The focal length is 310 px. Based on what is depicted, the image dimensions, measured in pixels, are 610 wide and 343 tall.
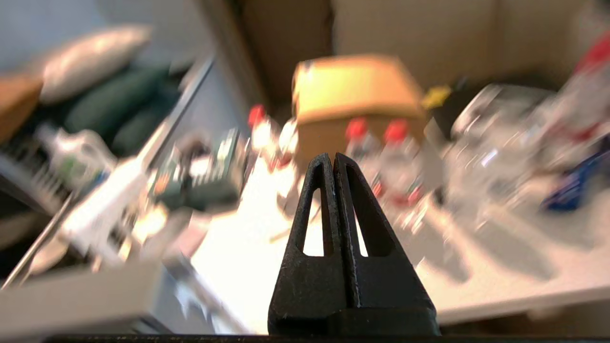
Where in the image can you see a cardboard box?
(355, 90)

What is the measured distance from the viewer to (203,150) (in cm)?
99.5

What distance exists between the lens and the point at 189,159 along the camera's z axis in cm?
97.5

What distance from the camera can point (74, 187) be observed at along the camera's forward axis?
1.130m
